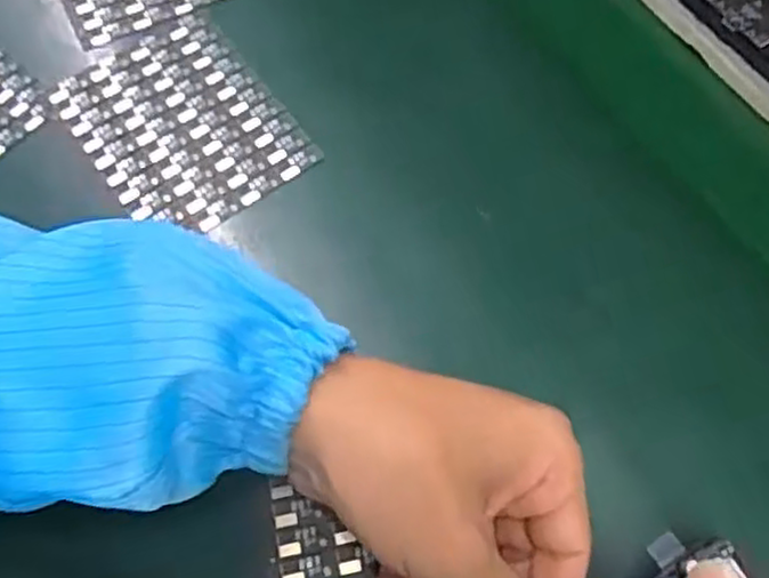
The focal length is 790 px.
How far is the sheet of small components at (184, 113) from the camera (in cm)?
34.0
